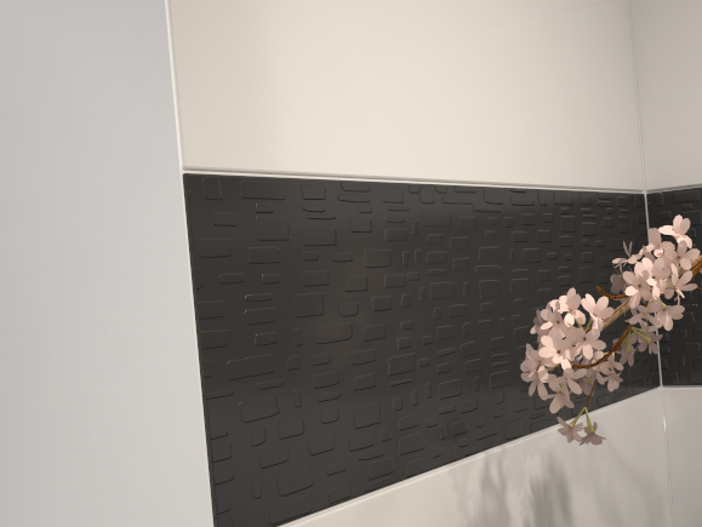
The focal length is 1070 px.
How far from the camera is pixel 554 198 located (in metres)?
1.28

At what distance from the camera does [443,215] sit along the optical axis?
1.07 metres

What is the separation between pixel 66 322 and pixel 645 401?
864mm

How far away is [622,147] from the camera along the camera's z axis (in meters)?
1.46

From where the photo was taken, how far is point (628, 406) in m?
1.41

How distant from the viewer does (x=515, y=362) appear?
1169mm

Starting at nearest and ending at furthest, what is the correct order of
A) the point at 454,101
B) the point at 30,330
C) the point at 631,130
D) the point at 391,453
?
the point at 30,330 → the point at 391,453 → the point at 454,101 → the point at 631,130

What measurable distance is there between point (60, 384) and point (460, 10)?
561 mm

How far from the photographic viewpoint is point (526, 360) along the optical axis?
100cm

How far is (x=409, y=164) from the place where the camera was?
1033mm

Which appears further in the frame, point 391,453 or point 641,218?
point 641,218

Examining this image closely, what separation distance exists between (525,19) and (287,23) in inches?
17.3

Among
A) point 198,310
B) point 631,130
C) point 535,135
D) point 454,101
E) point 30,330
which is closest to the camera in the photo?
point 198,310

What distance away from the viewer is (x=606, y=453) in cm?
134

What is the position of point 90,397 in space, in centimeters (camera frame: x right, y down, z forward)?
(-21, 11, 87)

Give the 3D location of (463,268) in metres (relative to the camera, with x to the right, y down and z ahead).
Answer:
(0.12, 0.01, 1.10)

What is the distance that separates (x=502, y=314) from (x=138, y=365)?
0.46 meters

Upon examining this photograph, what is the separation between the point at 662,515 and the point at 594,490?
228 millimetres

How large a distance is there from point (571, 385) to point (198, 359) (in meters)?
0.36

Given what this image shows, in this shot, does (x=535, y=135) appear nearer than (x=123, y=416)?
No

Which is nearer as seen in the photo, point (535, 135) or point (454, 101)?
point (454, 101)

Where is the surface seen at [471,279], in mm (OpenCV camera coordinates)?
(125, 16, 1108)

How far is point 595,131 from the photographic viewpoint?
1.39 m
